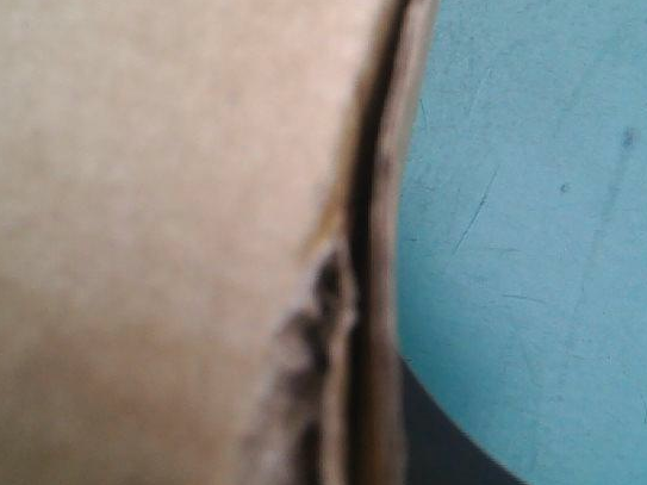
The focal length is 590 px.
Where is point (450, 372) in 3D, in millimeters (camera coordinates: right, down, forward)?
(58, 59, 269)

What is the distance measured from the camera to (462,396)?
26.7 centimetres

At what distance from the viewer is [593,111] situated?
274mm

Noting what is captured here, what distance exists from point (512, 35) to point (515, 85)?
2.6cm

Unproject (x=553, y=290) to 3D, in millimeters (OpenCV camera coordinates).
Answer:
(104, 21, 267)

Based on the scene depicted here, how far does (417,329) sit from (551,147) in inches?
4.18

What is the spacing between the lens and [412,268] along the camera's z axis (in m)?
0.277

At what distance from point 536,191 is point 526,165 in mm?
13

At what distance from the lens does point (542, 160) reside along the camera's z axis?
0.274 m

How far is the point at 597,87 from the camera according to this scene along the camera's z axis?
275 mm

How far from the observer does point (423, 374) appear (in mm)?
271

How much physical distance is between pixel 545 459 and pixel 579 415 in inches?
0.95

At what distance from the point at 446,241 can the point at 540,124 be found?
72mm

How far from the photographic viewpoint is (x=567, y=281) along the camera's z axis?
267 millimetres

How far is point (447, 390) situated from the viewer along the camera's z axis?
0.882ft

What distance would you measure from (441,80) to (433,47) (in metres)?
0.018

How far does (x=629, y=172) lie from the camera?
268 millimetres

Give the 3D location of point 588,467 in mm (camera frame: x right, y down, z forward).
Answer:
(113, 96, 257)
